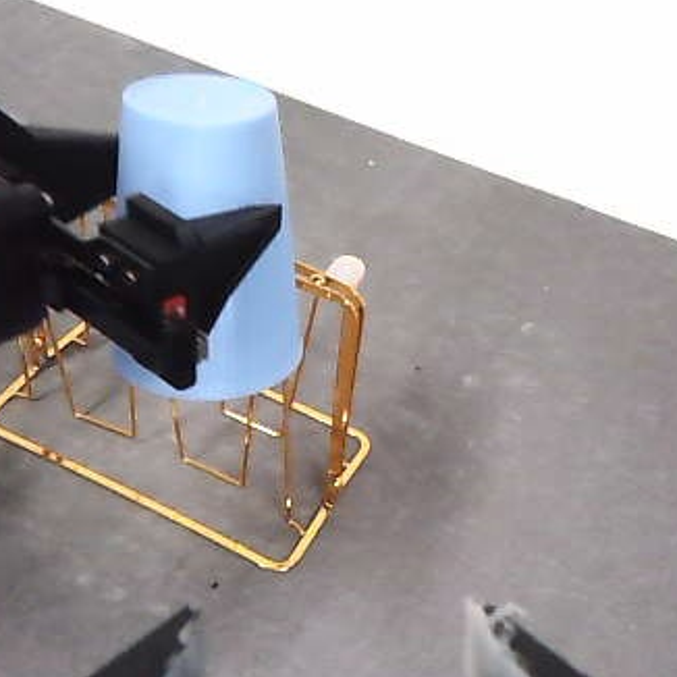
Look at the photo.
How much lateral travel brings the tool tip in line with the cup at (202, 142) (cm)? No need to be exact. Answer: 5 centimetres to the left
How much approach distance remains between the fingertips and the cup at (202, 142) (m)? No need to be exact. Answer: ~0.21 metres
